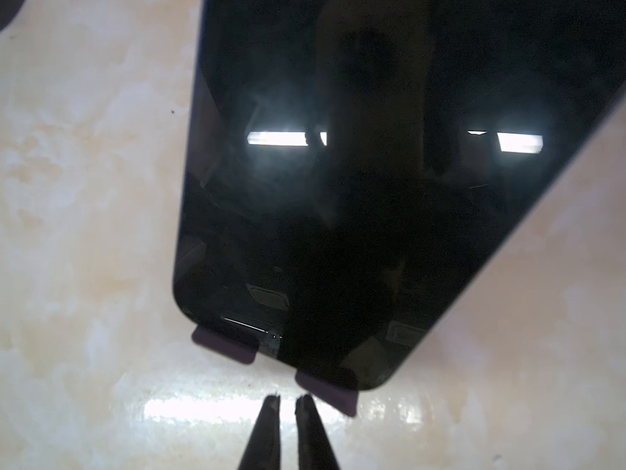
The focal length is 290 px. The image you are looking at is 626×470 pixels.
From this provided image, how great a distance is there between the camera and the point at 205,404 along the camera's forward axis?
4.72 inches

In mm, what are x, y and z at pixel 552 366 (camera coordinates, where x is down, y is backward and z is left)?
(49, -122, -93)

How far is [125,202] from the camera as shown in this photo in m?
0.116

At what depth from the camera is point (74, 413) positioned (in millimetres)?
119

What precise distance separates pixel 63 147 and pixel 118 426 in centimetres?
11.6

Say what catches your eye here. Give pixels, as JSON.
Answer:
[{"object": "dark-screened phone", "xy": [369, 187]}]

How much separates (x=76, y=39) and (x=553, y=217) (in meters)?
0.198

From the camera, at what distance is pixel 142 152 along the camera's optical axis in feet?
0.377

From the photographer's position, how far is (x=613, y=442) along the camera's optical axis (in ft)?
0.407

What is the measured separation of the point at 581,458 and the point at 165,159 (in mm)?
202

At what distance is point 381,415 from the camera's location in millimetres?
122

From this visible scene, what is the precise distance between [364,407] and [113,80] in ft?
0.532

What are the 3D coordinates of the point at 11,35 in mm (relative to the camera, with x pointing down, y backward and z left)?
(-77, -112, 124)

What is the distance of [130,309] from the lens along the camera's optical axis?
0.117m

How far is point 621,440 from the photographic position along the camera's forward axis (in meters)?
0.124
